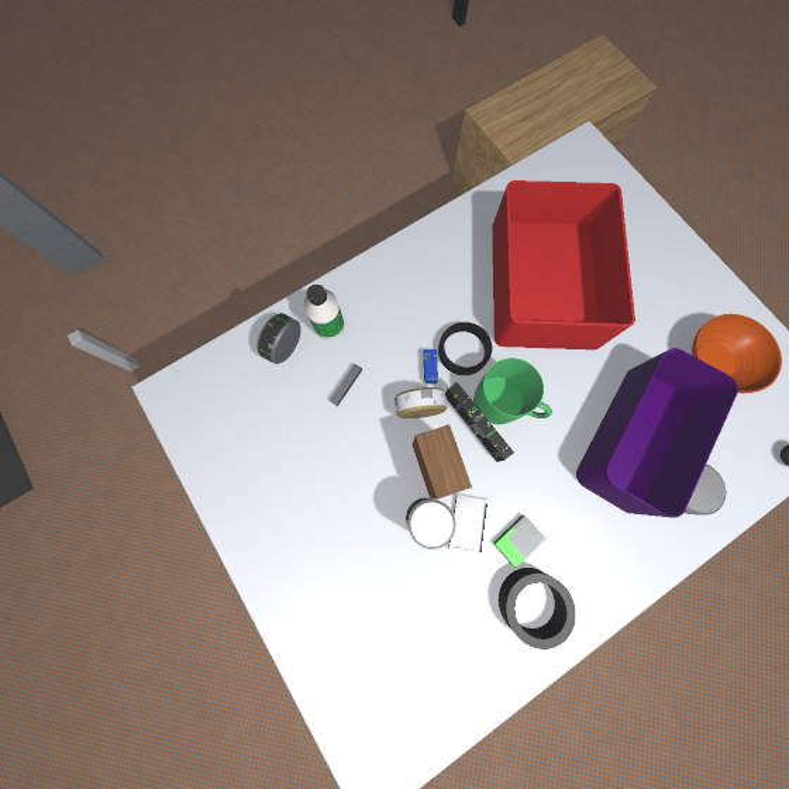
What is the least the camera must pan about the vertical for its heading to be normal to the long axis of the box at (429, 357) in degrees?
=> 88
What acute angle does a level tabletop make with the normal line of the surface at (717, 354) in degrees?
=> 90
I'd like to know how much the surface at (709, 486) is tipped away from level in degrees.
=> 0
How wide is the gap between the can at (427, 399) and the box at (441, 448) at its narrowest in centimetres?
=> 3
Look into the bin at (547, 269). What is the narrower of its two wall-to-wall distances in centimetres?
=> 19
